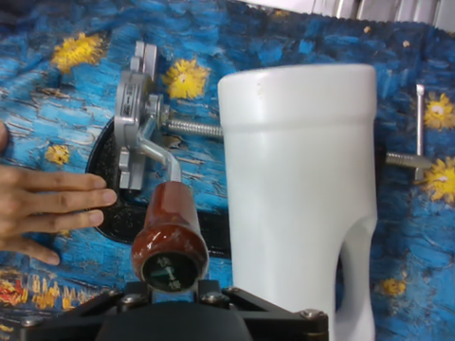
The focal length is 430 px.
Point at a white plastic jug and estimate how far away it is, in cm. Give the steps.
Location: (302, 189)
Endpoints: (228, 203), (375, 202)
Size in the image = sqrt((375 - 228)**2 + (203 - 202)**2) = 147 px
True size ~ 12.0 cm
Depth = focal length * true size / size in the image = 430 * 12.0 / 147 = 35.1 cm
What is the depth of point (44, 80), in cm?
45.7
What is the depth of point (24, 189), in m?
0.401
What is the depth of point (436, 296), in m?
0.432
